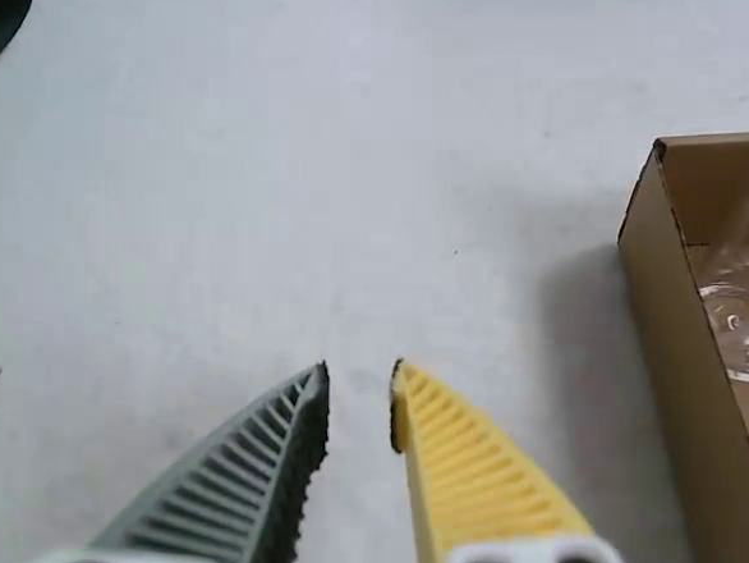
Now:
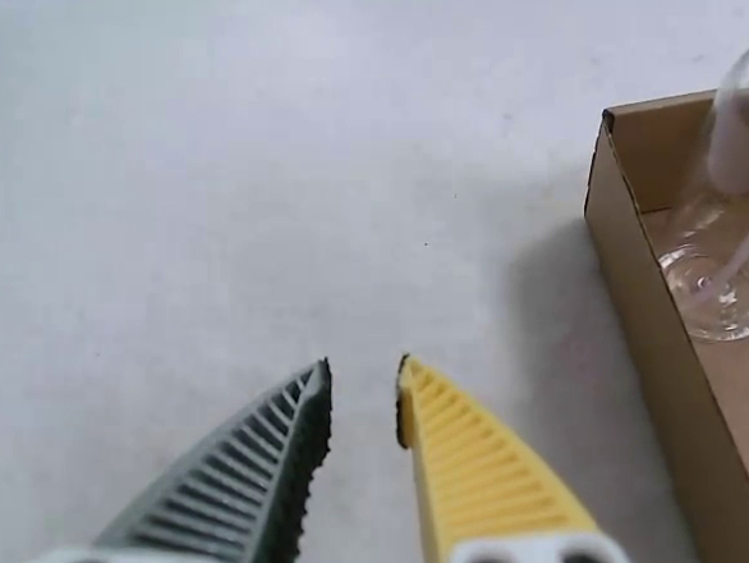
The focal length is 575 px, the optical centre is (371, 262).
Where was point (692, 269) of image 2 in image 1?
[722, 307]
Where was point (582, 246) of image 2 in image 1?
[612, 272]
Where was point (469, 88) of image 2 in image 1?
[511, 103]
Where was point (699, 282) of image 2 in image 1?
[729, 320]
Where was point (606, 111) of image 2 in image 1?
[658, 141]
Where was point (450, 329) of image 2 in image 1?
[472, 340]
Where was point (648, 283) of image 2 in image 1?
[686, 316]
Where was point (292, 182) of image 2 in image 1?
[325, 175]
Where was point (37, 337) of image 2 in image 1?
[55, 299]
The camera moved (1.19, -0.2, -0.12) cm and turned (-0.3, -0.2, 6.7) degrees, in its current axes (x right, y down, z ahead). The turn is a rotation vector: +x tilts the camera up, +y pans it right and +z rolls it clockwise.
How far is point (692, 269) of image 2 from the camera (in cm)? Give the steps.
In image 1: (722, 307)
Lens distortion: small
Corrected for the turn = (722, 307) rotated by (0.3, 0.2, -6.7) degrees = (727, 263)
Parallax in x = 727 - 692 = 35 px
Pixels from centre = 727 - 371 = 356 px
Depth = (focal length · move right - pixels from centre · move ahead) / parallax = (575 · 1.19 - 356 · (-0.12)) / 35 = (684.25 - (-42.72)) / 35 = 726.97 / 35 = 20.8 cm
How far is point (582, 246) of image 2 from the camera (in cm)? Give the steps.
In image 1: (612, 272)
Lens distortion: small
Corrected for the turn = (612, 272) rotated by (0.3, 0.2, -6.7) degrees = (614, 241)
Parallax in x = 614 - 582 = 32 px
Pixels from centre = 614 - 371 = 243 px
Depth = (focal length · move right - pixels from centre · move ahead) / parallax = (575 · 1.19 - 243 · (-0.12)) / 32 = (684.25 - (-29.16)) / 32 = 713.41 / 32 = 22.3 cm
